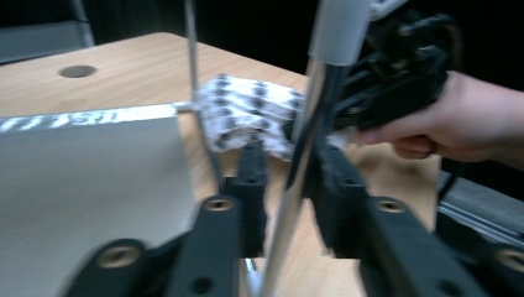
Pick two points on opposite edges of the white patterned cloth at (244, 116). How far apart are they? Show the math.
Real size ≈ 7.6 cm
Edges: (201, 109), (285, 124)
Size in the image = sqrt((285 - 201)^2 + (124 - 109)^2) = 85 px
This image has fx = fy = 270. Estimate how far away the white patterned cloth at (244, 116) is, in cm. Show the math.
Distance from the camera = focal length * real size / size in the image = 270 * 7.6 / 85 = 24.1 cm
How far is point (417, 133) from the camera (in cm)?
22.1
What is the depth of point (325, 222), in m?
0.083
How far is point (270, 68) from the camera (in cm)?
50.8
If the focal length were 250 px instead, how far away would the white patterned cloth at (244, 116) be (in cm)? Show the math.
Distance from the camera = focal length * real size / size in the image = 250 * 7.6 / 85 = 22.4 cm
